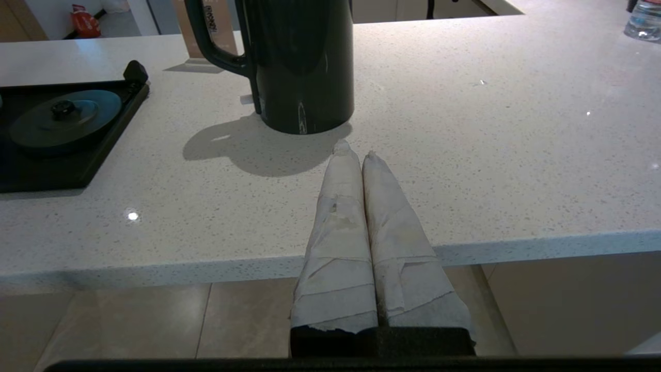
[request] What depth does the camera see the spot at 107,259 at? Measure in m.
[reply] 0.317 meters
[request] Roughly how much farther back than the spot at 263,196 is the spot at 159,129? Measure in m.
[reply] 0.096 meters
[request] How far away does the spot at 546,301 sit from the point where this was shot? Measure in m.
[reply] 0.842 meters
